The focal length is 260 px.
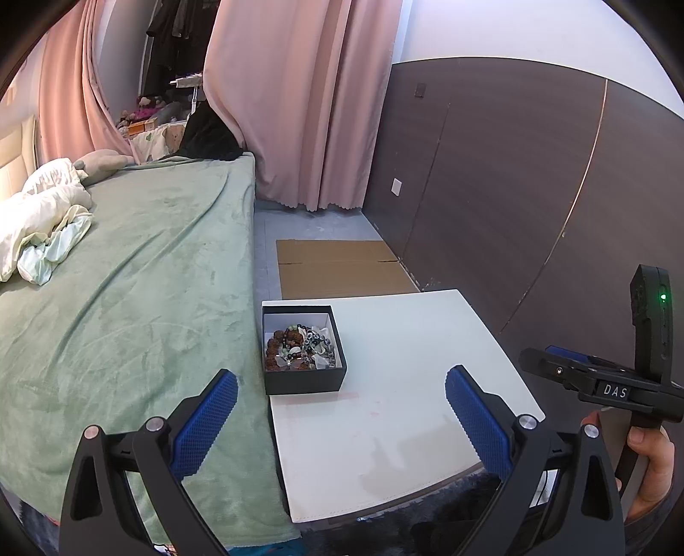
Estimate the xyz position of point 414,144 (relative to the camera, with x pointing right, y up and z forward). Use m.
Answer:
(0.395, 0.808, 1.233)

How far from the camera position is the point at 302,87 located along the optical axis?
47.06 inches

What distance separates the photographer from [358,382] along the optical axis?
373 millimetres

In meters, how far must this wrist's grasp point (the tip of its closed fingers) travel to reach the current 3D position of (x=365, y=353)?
0.299

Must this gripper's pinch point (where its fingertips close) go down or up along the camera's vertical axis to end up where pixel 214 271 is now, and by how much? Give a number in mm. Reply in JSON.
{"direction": "up", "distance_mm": 79}

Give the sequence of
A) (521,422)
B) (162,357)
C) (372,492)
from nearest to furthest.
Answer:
(521,422)
(372,492)
(162,357)

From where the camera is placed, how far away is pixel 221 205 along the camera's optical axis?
77.2 centimetres

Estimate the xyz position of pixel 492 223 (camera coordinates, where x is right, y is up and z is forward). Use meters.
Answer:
(0.560, 0.255, 0.839)

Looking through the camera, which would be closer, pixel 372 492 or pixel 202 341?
pixel 372 492

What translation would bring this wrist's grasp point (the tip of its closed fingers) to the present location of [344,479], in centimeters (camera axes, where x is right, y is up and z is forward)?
(0.4, -18.8, 12.7)

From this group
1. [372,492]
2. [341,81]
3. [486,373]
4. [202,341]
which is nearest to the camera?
[372,492]

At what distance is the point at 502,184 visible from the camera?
763mm

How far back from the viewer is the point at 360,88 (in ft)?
4.197

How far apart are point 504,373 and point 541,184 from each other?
618 mm

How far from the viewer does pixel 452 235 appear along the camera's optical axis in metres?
1.068

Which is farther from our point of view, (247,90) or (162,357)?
(247,90)

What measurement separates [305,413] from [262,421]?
0.059 m

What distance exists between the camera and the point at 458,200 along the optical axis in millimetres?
1003

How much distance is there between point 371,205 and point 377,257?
51.5 cm

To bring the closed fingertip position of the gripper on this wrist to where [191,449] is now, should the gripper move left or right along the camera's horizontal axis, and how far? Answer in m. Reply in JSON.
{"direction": "left", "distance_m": 0.050}

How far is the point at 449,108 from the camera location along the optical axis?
924 millimetres

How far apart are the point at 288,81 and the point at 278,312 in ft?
4.987

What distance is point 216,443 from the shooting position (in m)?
0.260

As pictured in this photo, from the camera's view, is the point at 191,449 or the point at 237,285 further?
the point at 237,285

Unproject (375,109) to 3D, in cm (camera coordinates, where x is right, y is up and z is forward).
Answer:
(22.3, 120.1, 141.1)

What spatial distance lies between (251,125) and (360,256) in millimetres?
1037

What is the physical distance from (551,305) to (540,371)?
2.263 ft
